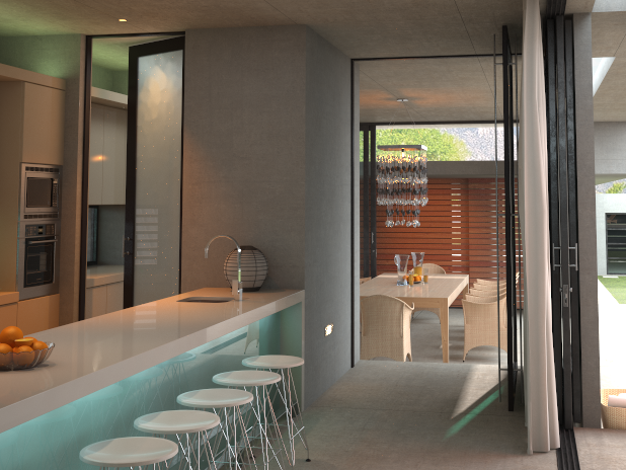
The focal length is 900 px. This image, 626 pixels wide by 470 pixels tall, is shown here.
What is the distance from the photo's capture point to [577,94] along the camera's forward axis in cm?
639

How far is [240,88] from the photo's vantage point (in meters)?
7.01

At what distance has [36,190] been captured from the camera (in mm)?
7045

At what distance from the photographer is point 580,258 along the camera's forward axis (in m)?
6.44

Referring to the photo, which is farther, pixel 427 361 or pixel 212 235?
pixel 427 361

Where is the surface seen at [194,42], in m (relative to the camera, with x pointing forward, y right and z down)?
(7.08, -0.95, -1.54)

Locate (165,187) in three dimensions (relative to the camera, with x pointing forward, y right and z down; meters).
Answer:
(7.57, -1.23, -0.40)

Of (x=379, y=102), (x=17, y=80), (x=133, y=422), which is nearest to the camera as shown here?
(x=133, y=422)

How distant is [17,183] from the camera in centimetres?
683

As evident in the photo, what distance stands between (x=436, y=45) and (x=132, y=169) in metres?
2.89

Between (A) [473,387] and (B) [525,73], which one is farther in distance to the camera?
(A) [473,387]

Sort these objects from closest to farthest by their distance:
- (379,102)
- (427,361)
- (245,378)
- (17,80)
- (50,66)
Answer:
(245,378) → (17,80) → (50,66) → (427,361) → (379,102)

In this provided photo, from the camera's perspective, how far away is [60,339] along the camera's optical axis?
4.54 metres

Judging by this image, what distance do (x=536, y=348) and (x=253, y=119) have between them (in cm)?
277

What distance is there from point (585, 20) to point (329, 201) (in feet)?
8.65

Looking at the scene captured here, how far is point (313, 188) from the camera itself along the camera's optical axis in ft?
23.5

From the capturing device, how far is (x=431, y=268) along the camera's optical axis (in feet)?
47.0

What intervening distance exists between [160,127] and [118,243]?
7.57 feet

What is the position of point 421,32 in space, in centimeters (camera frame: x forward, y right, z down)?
(719, 89, -165)

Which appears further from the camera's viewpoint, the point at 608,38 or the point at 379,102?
the point at 379,102

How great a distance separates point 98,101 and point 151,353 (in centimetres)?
457

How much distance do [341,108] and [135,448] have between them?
500 centimetres

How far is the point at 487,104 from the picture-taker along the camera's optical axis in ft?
42.0
